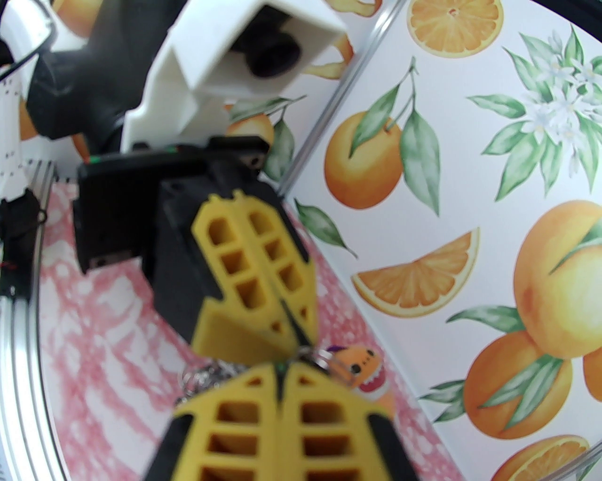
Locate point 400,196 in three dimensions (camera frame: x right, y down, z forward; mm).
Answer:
(285, -76, 717)

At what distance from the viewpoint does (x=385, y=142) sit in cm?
75.5

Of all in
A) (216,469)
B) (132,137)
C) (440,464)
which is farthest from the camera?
(440,464)

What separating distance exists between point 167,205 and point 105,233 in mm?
36

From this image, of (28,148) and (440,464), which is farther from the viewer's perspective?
(28,148)

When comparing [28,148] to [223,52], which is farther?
[28,148]

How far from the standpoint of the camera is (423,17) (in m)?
0.63

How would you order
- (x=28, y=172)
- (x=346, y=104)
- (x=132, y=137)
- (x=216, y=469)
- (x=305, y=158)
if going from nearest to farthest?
(x=216, y=469) < (x=132, y=137) < (x=28, y=172) < (x=346, y=104) < (x=305, y=158)

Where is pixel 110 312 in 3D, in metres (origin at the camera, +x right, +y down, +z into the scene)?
(-0.286, 0.141, 0.448)

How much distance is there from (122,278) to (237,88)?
1.705 feet

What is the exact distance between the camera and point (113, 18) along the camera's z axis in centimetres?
12.0

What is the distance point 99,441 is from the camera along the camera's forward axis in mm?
280

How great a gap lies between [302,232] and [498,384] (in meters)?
0.68

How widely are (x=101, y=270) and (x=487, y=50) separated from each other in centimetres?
94.3

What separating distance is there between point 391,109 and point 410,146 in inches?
4.88

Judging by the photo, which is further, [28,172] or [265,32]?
[28,172]

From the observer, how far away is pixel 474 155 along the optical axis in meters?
0.56

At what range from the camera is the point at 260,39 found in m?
0.08

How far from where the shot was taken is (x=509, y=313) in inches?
18.88

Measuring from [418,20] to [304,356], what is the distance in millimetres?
895

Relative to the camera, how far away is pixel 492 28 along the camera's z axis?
48.0 centimetres

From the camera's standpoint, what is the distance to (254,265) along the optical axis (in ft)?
0.35

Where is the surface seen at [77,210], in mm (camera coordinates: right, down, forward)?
(-77, -6, 98)
